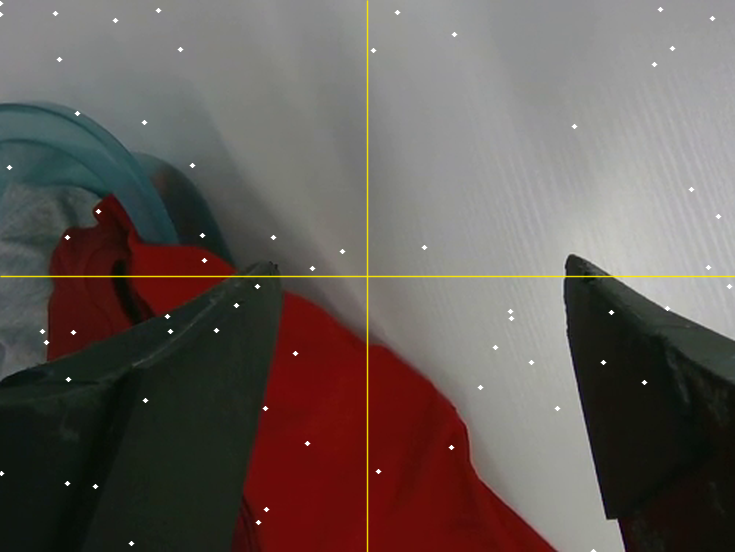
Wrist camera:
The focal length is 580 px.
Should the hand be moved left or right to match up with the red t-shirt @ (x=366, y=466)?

left

